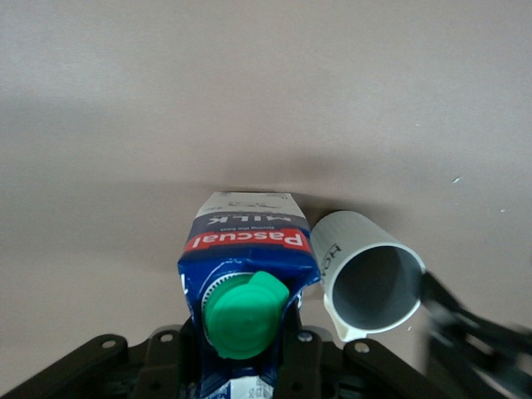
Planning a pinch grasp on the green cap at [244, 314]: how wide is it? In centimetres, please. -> 3.0
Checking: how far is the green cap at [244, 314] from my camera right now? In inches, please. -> 4.8
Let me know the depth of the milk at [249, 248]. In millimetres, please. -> 136
